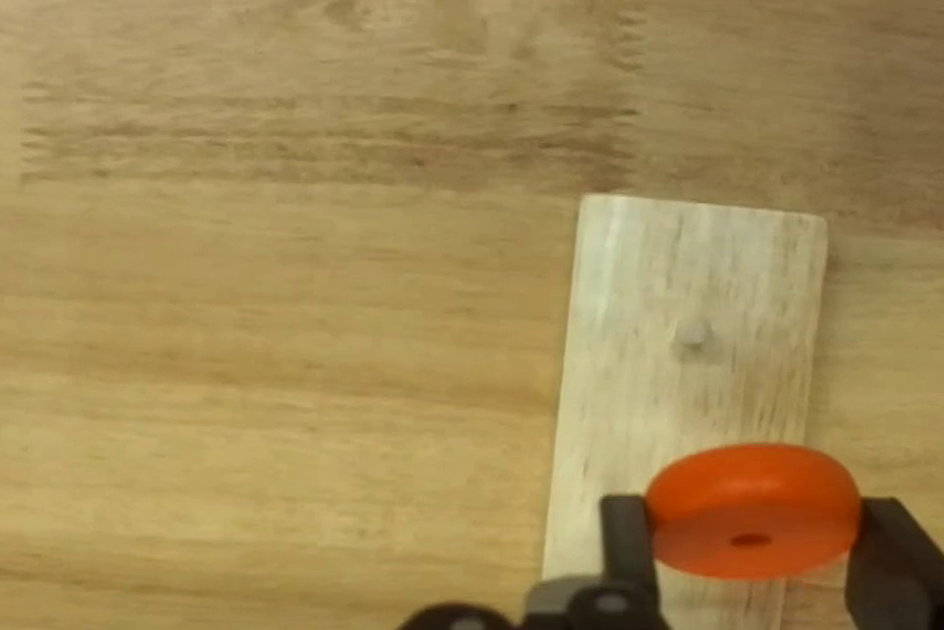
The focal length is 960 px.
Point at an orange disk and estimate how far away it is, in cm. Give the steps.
Pixel: (754, 504)
Endpoints: (648, 512), (859, 512)
Size in pixels = 859 − 648 = 211 px
True size ≈ 3.5 cm
Distance from the camera = focal length × true size ÷ size in pixels = 960 × 3.5 ÷ 211 = 15.9 cm
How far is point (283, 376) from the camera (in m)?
0.218
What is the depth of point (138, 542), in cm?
22.1
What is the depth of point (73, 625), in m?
0.222
